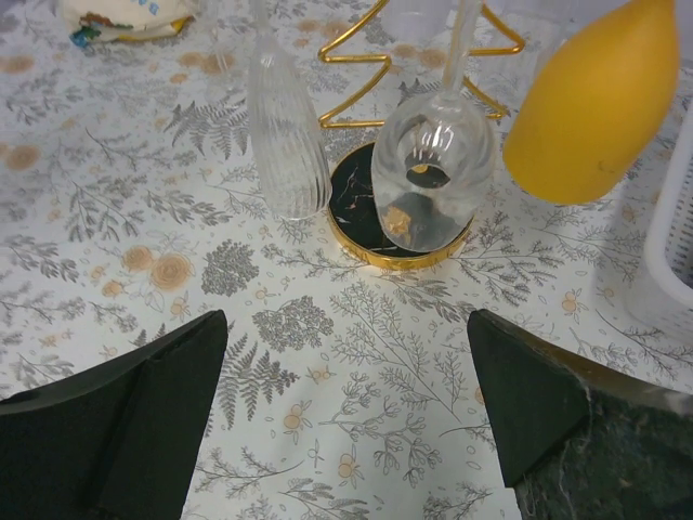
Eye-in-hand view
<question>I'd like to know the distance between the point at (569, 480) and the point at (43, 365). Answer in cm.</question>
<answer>~44.2 centimetres</answer>
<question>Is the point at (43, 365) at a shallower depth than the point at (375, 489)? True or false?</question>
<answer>false</answer>
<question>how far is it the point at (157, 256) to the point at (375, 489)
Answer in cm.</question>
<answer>I get 30.2 centimetres.</answer>
